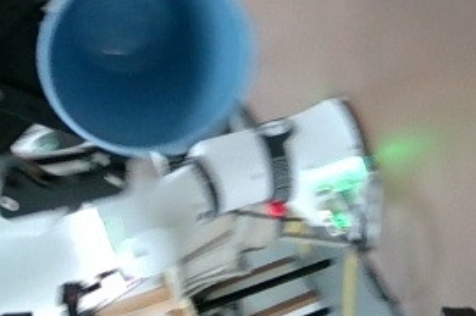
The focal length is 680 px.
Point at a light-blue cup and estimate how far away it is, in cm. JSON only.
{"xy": [144, 39], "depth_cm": 25.8}
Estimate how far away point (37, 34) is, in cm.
24.2
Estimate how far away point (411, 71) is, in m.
0.88
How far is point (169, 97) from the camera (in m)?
0.25
